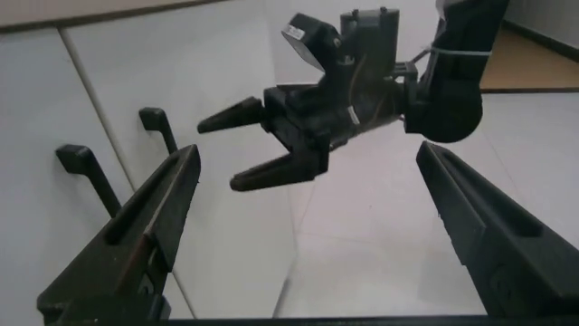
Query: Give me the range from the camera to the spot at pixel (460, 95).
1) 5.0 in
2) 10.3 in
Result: 2
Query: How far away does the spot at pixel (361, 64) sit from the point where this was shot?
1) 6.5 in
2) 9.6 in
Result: 2
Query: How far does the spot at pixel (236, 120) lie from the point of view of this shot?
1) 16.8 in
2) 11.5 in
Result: 2
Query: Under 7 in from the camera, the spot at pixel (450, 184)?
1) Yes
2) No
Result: 1
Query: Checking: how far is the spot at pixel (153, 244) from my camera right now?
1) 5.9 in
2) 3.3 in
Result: 2
